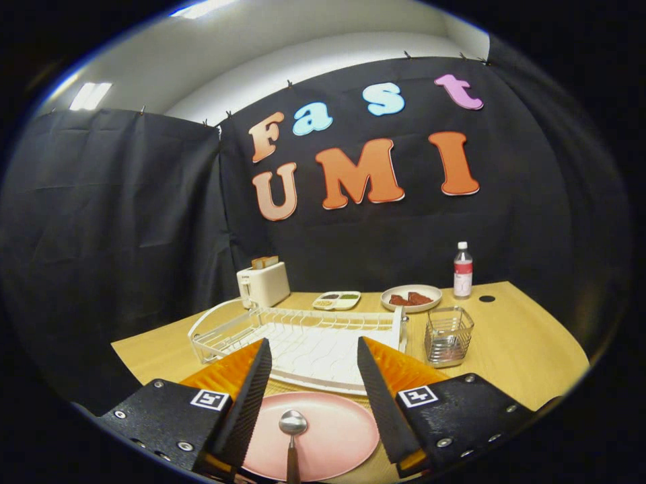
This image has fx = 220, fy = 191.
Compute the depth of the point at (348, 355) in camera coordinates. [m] Approx. 0.365 meters
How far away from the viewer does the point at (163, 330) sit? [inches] Approx. 21.6 inches
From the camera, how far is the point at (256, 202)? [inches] Approx. 43.2 inches
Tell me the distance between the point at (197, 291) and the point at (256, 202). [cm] Approx. 64.0 centimeters
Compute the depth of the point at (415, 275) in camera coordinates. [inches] Approx. 29.5 inches
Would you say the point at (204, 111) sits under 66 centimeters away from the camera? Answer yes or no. No
